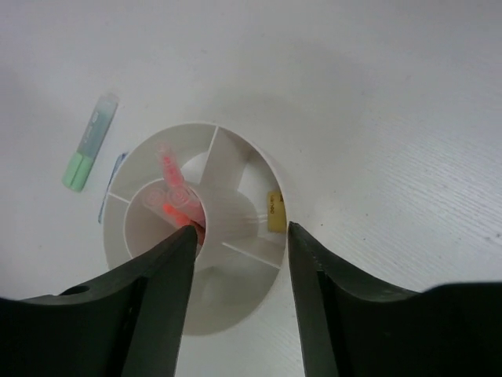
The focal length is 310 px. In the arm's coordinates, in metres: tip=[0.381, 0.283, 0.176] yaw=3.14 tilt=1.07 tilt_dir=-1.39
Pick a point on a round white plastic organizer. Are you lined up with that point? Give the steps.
Round white plastic organizer: pixel (230, 176)
Going straight down, the gripper lands at: (297, 236)
Gap right in the picture ≈ -0.043 m
Gap up in the picture ≈ 0.048 m
Picture right, in the arm's axes = (cos(yaw), sin(yaw)) = (cos(3.14), sin(3.14)) = (-1.000, 0.002)
Picture up, in the arm's axes = (-sin(yaw), cos(yaw)) = (-0.002, -1.000)
Move = gap right × picture right + gap up × picture up = -0.043 × (-1.000, 0.002) + 0.048 × (-0.002, -1.000) = (0.043, -0.048) m
Target = tip + move = (0.381, 0.283) + (0.043, -0.048) = (0.424, 0.235) m
Length of the move = √(0.043² + (-0.048)²) = 0.064 m
Lined up (within 0.02 m)? 0.064 ≥ 0.02, so no
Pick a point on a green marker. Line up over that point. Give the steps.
Green marker: pixel (81, 164)
Going straight down, the gripper lands at: (297, 236)
Gap right in the picture ≈ -0.244 m
Gap up in the picture ≈ 0.086 m
Picture right, in the arm's axes = (cos(yaw), sin(yaw)) = (cos(3.14), sin(3.14)) = (-1.000, 0.002)
Picture up, in the arm's axes = (-sin(yaw), cos(yaw)) = (-0.002, -1.000)
Move = gap right × picture right + gap up × picture up = -0.244 × (-1.000, 0.002) + 0.086 × (-0.002, -1.000) = (0.244, -0.086) m
Target = tip + move = (0.381, 0.283) + (0.244, -0.086) = (0.625, 0.197) m
Length of the move = √(0.244² + (-0.086)²) = 0.259 m
Lined up before the move (within 0.02 m)? 0.259 ≥ 0.02, so no
